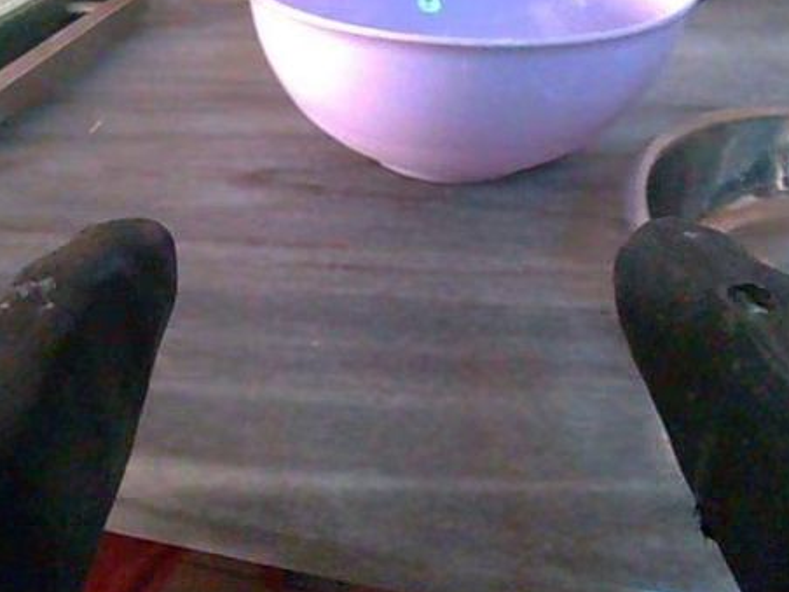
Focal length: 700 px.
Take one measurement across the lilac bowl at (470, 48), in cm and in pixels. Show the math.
True size ≈ 11.5 cm
Endpoints: (262, 48), (671, 48)
Apparent size = 671 - 262 = 409 px
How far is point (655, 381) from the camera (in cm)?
8.9
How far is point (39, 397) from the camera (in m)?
0.061
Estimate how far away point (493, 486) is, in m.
0.140
